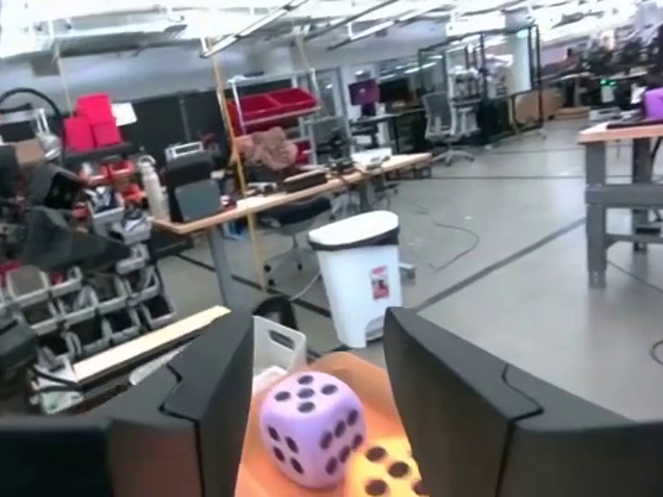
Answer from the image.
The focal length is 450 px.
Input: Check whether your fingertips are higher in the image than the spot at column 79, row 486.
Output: yes
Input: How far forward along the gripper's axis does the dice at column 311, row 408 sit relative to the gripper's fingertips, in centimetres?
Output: 25.7
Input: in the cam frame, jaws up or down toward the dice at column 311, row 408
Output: down
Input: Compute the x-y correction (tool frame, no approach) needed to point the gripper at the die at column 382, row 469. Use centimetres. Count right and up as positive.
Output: (6.9, -21.6)
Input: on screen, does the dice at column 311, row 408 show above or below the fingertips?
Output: below
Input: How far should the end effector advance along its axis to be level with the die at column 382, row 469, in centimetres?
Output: 16.0
